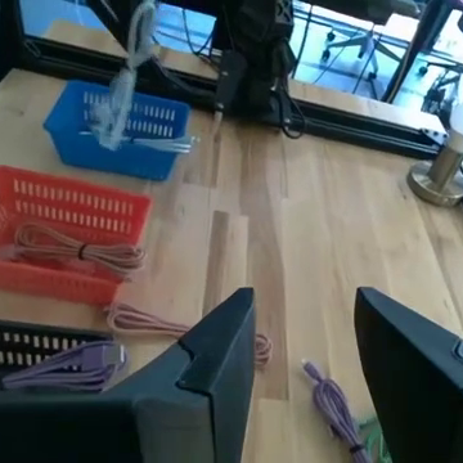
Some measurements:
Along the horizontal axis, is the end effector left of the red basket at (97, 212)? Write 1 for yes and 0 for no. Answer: 0
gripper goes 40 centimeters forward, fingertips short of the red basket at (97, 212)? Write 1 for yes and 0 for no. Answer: 0
